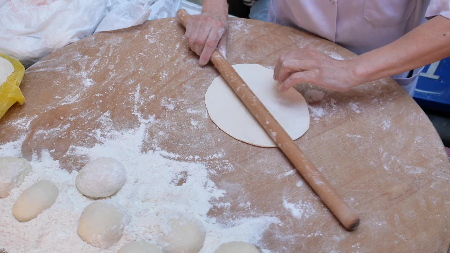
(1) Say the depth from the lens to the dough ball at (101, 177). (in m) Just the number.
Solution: 0.600
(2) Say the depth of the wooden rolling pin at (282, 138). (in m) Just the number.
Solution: 0.642
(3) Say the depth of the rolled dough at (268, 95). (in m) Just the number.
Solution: 0.721
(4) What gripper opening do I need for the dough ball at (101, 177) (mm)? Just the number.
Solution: 75
